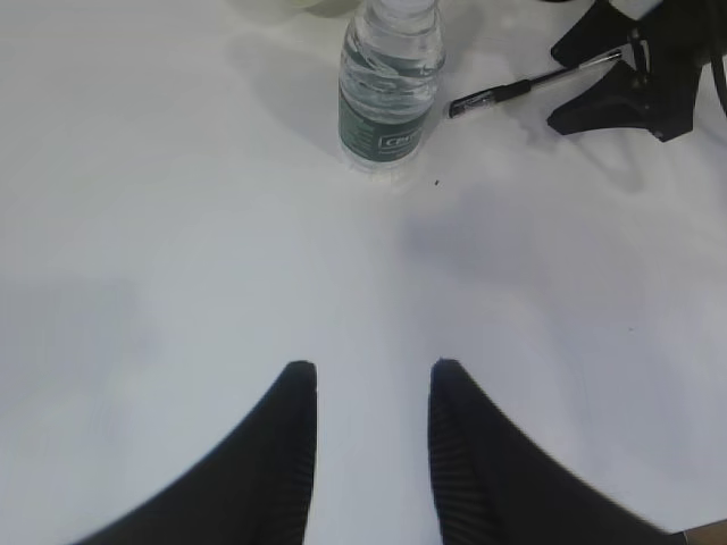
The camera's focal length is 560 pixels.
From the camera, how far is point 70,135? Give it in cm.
40.9 centimeters

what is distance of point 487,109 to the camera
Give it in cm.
43.3 centimeters

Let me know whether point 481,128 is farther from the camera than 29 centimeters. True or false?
true

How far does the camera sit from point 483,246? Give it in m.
0.402 meters

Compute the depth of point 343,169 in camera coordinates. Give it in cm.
41.3 centimeters

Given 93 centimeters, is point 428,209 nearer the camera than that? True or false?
true

